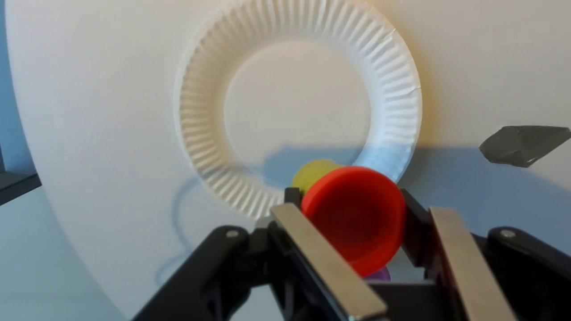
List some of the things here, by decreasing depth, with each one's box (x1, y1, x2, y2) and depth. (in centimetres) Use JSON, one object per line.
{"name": "white paper plate", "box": [175, 0, 422, 218], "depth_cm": 28.3}
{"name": "yellow cup", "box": [292, 159, 343, 195], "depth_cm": 18.0}

